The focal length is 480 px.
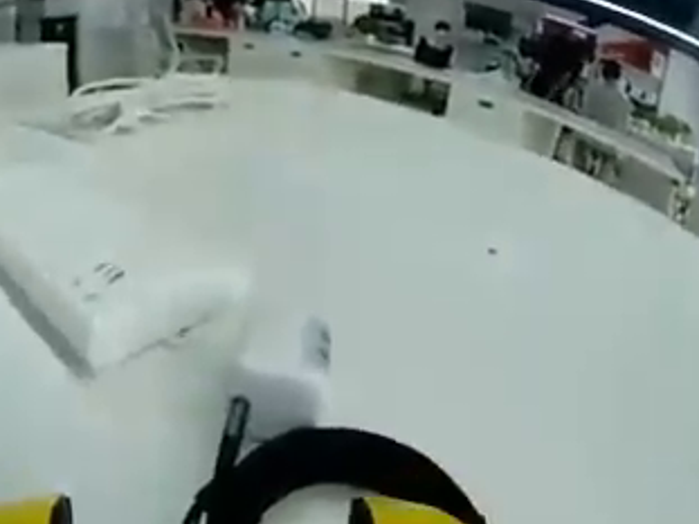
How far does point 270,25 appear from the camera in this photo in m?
3.887

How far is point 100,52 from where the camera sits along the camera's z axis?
377.7cm

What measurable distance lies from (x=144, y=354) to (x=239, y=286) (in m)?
0.063

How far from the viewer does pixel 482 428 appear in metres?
0.195

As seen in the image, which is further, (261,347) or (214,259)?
(214,259)

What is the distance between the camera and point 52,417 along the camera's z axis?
0.147m

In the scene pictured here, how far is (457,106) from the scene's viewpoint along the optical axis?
7.159 ft

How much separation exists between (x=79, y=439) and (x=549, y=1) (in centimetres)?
540.0

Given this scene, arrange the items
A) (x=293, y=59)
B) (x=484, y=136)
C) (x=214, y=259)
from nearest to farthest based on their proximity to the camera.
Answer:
(x=214, y=259), (x=484, y=136), (x=293, y=59)

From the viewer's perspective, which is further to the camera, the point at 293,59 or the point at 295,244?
the point at 293,59

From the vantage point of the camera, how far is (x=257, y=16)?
13.156 ft

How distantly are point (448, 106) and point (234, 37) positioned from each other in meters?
1.567

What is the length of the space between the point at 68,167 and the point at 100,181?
54 millimetres

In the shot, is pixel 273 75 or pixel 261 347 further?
pixel 273 75

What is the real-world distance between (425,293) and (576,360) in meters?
0.104

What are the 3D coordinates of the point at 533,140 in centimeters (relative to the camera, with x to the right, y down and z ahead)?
(94.0, -59.2, 218.6)

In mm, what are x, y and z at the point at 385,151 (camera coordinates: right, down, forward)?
(49, -135, 583)

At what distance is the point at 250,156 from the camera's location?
1.536 feet

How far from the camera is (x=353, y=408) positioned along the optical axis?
189 mm

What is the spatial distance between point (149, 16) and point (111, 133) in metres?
3.463

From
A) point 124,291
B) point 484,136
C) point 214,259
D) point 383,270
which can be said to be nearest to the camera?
point 124,291

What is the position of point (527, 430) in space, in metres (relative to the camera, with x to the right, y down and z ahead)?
(0.086, 0.073, 0.199)

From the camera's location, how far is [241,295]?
241 mm
